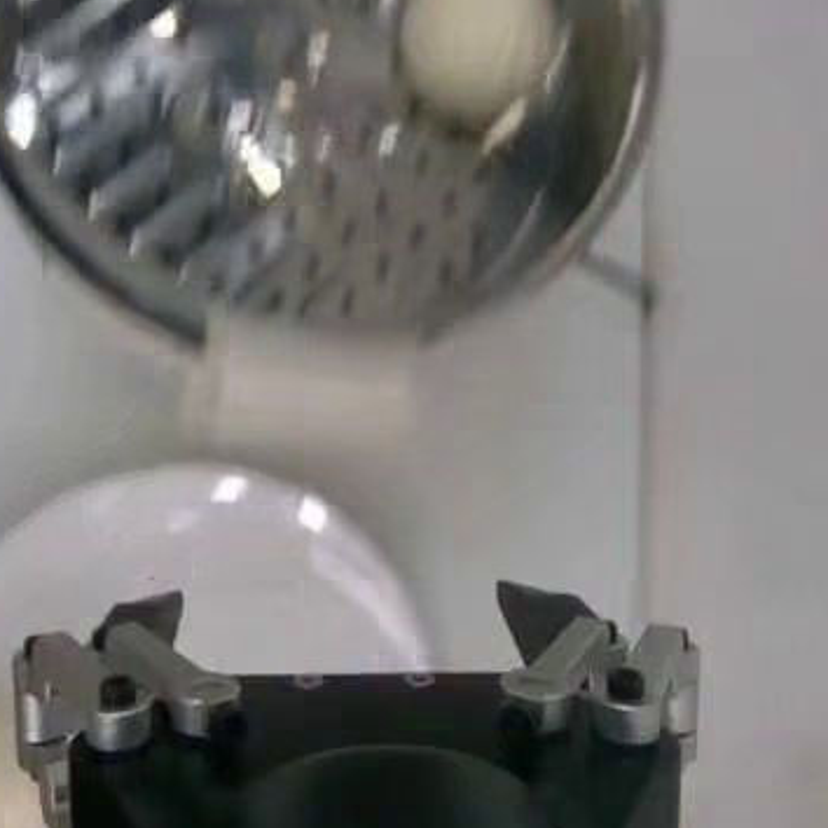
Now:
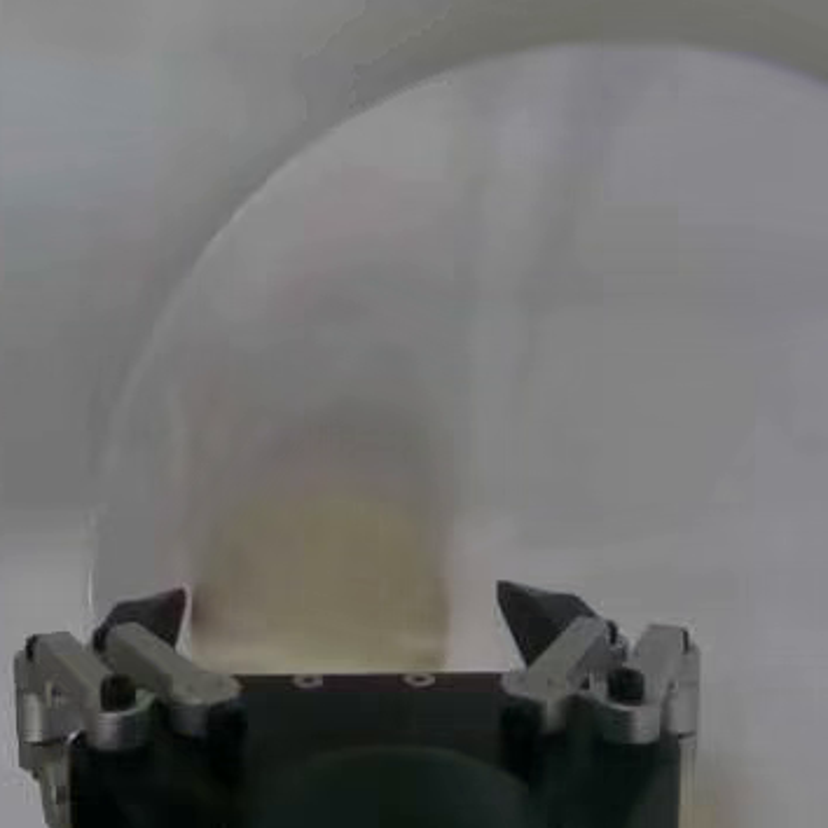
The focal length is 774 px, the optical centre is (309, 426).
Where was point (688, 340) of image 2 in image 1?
[235, 603]
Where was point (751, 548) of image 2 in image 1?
hidden
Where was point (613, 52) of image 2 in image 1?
[192, 468]
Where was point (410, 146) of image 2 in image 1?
[89, 507]
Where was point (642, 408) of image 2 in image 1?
[210, 638]
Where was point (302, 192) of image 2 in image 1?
[30, 528]
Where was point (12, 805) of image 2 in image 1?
out of view
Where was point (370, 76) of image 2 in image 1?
[77, 461]
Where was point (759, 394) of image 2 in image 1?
[271, 631]
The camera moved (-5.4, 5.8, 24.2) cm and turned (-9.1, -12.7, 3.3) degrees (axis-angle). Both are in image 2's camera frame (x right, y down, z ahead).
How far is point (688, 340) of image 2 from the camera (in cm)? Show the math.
Match in image 1: (235, 603)
Lens distortion: small
Corrected for the turn = (235, 603) rotated by (9.1, 12.7, -3.3) degrees = (414, 476)
Disparity in x = 414 - 688 = -274 px
Pixels from centre = 414 - 309 = 105 px
Depth = (focal length * move right - pixels from centre * move ahead) / disparity = (774 * (-5.4) - 105 * 24.2) / (-274) = (-4179.6 - 2541) / (-274) = -6720.6 / (-274) = 24.5 cm
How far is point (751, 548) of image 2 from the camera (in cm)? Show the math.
Match in image 1: hidden, so can't triangulate
Depth: about 24.9 cm
